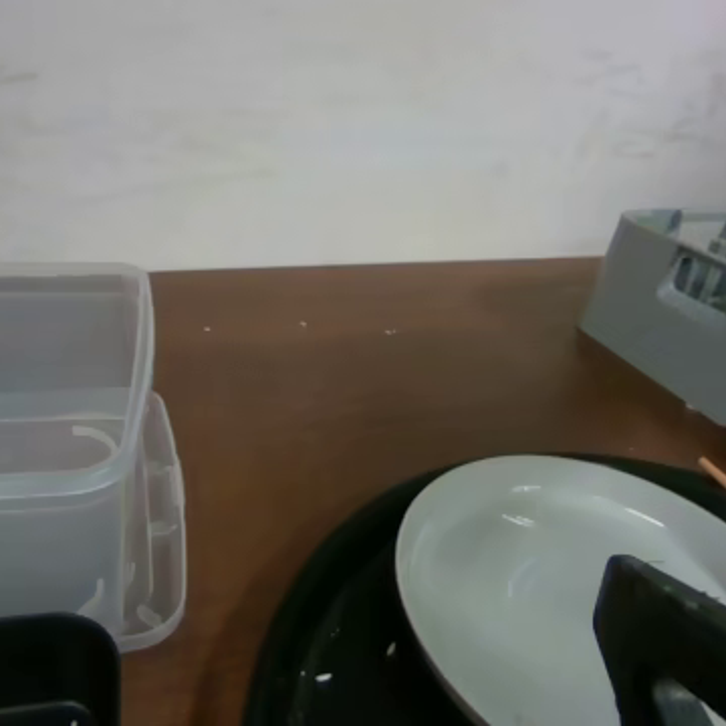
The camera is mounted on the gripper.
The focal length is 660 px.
How far do the fingertips need to slide left or right to match up with the plate at pixel (545,565) in cm? 13.1 right
If the end effector travels 30 cm straight along where it's pointed, does it stop short of the plate at pixel (545,565)? nope
